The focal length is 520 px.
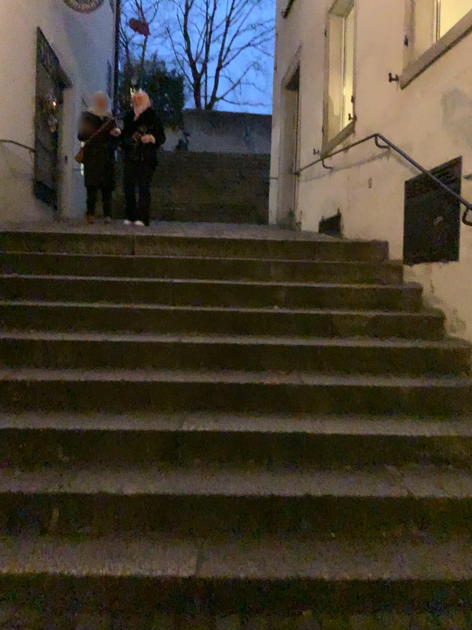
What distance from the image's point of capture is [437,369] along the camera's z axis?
118 inches

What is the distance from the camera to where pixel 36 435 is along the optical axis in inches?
97.2

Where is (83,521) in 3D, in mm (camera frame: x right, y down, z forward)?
(-605, 852, 2096)

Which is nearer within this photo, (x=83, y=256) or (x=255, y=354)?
(x=255, y=354)

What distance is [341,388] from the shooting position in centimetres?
280

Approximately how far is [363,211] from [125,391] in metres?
2.91

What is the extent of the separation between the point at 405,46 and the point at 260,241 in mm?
1871

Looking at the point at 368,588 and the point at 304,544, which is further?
the point at 304,544

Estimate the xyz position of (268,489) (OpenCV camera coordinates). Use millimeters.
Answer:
(135, 745, 2154)

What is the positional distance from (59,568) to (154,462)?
593mm

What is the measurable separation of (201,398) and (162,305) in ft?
3.00

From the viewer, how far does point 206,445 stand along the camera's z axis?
2443mm

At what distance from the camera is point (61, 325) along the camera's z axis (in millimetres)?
3266

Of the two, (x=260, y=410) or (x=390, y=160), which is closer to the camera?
(x=260, y=410)

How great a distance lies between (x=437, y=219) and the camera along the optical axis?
3.35 m

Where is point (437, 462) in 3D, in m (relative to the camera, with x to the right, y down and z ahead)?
(0.92, 0.70, 2.38)

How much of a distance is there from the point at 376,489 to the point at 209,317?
1.54 meters

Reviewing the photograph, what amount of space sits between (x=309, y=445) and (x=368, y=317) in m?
1.25

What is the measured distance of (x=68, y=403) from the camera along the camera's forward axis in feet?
8.73

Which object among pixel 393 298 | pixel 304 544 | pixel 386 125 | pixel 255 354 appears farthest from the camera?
pixel 386 125

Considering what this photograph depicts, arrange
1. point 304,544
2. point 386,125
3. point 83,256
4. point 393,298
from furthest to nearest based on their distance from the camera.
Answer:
point 386,125
point 83,256
point 393,298
point 304,544

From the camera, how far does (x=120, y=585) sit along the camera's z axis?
182 cm

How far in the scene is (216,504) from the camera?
216 cm
